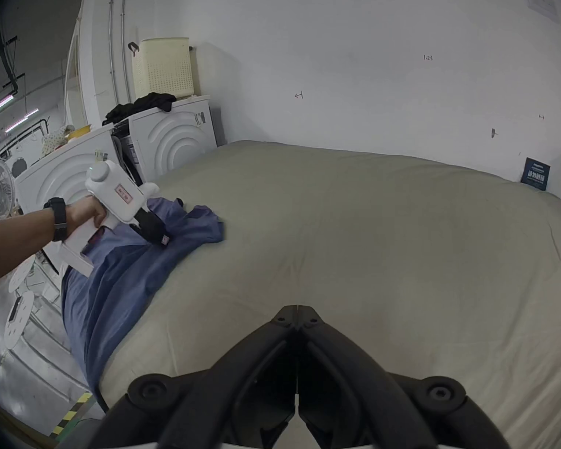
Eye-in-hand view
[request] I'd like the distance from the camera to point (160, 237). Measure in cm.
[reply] Somewhere near 40.0cm.
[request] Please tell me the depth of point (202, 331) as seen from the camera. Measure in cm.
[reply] Estimated at 26.7cm.
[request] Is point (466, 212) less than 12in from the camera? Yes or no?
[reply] No.
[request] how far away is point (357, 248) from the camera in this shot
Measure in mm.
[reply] Its depth is about 361mm.
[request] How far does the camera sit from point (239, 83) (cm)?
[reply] The camera is 111.6cm from point (239, 83).
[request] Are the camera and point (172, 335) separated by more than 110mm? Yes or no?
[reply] Yes.
